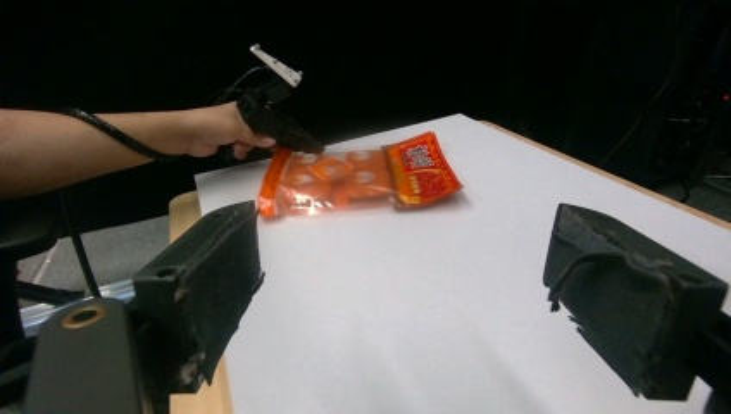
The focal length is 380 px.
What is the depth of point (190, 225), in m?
0.477
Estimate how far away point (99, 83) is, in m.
1.044
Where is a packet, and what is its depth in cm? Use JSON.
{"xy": [399, 176], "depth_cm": 51.1}
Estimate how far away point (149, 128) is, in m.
0.474
